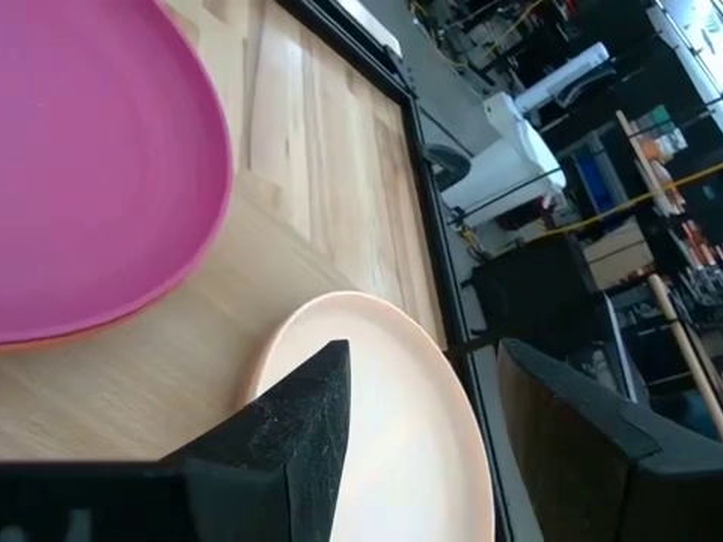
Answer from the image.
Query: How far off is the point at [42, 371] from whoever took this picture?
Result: About 0.177 m.
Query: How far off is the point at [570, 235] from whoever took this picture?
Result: About 2.180 m.
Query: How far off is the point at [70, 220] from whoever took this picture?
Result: About 0.202 m.
